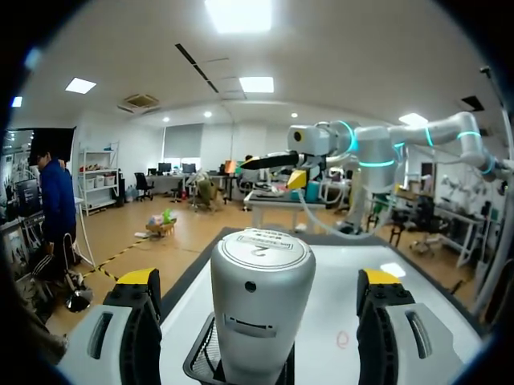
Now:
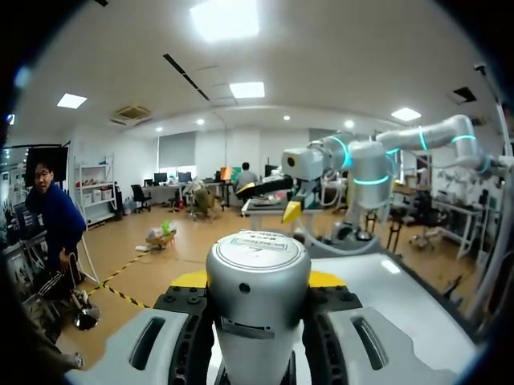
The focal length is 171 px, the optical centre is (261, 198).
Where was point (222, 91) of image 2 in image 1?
[231, 84]
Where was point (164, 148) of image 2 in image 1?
[170, 139]
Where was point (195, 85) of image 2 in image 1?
[205, 76]
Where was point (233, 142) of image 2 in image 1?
[239, 136]
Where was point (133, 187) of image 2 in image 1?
[137, 175]
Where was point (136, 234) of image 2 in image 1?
[137, 221]
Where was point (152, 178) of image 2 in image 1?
[156, 167]
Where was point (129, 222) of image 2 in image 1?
[130, 209]
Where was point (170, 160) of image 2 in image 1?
[175, 151]
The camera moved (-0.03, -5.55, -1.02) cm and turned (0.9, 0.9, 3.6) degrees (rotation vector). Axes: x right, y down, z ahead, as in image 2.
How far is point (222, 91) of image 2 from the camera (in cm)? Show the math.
In image 1: (231, 84)
Lens distortion: too large to triangulate
Depth by eye ≈ 271.2 cm
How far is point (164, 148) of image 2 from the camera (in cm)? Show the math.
In image 1: (170, 139)
Lens distortion: too large to triangulate
Depth by eye ≈ 468.5 cm
